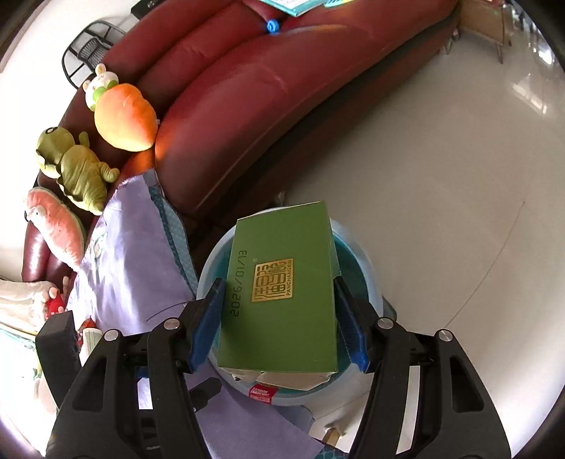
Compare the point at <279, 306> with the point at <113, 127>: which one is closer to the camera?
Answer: the point at <279, 306>
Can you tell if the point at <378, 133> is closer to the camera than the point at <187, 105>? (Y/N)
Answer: N
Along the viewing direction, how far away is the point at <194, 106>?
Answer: 53.7 centimeters
